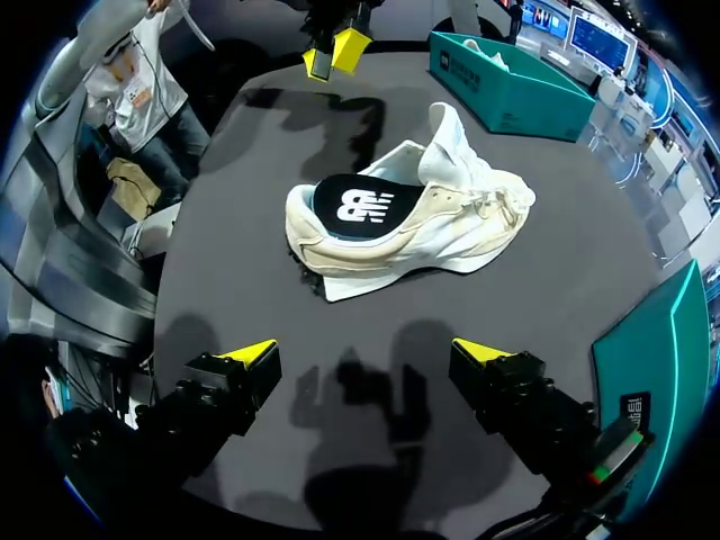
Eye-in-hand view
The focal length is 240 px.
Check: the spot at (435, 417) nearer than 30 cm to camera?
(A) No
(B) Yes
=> B
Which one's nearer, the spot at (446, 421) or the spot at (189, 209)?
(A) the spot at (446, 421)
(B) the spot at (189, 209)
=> A
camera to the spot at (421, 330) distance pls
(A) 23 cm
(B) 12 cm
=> A
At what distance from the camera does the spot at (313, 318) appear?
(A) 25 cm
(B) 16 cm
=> A
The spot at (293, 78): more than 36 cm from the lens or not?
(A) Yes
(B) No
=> A
